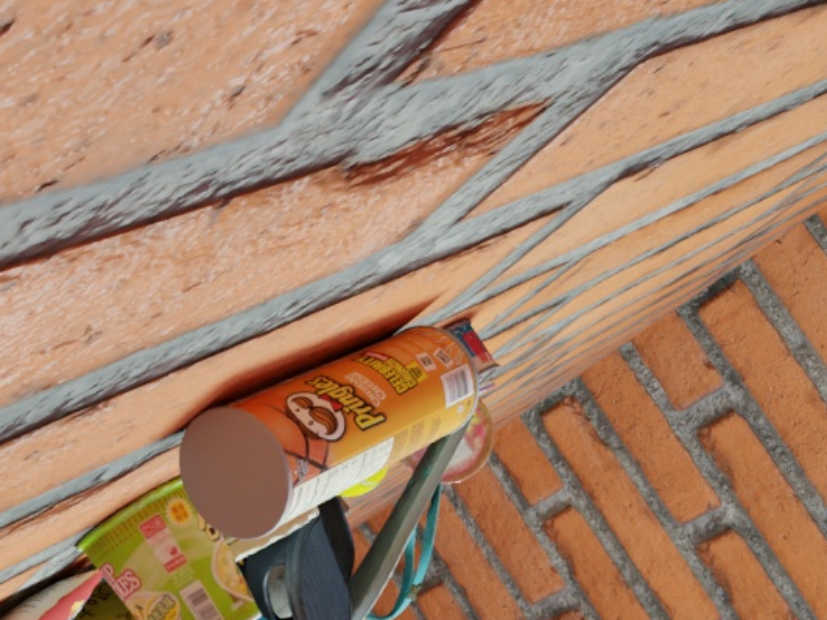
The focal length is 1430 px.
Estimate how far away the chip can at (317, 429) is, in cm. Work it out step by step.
Opposite edges: (186, 496), (490, 356)
Actual span parallel to the image plane ~ 20.0 cm
Apparent span = sqrt((490 - 186)**2 + (496 - 356)**2) = 335 px
Depth = focal length * actual span / apparent span = 1430 * 20.0 / 335 = 85.4 cm
